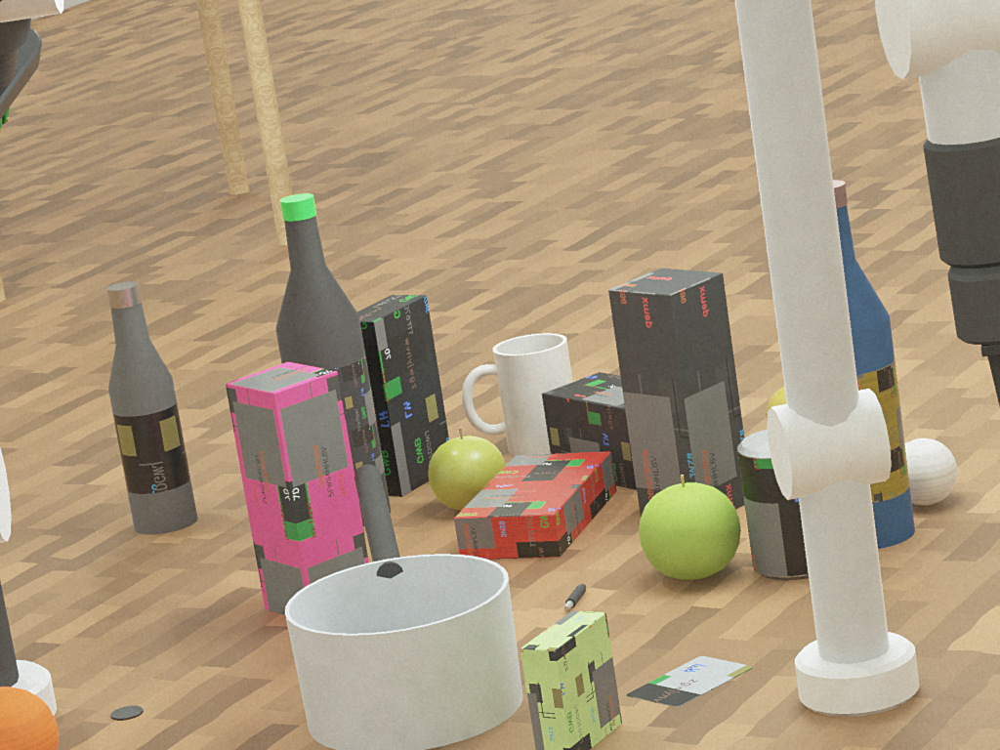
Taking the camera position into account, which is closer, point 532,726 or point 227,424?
point 532,726

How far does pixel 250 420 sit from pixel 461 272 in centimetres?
116.6

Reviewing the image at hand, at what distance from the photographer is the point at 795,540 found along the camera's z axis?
257.7 cm

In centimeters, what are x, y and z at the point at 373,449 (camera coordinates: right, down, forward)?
(-11.4, 6.7, 289.3)

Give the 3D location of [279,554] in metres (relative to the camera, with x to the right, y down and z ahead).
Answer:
(-0.184, 0.149, 2.670)

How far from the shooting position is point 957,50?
5.588 feet

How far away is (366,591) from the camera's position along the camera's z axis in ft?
8.16

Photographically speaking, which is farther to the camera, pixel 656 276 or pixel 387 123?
pixel 387 123

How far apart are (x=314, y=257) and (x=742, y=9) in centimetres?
75.6

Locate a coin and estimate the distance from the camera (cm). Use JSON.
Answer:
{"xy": [126, 713], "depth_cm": 251.5}

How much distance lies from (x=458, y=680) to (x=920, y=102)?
7.154 feet

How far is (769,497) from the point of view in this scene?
2.57m

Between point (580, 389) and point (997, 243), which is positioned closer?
point (997, 243)

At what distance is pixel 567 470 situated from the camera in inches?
111.70

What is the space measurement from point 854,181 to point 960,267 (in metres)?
2.22

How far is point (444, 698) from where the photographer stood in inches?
92.46

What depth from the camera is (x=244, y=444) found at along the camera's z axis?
2.66 meters

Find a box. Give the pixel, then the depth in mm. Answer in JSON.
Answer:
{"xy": [571, 683], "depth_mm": 2283}

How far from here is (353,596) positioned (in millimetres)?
2485
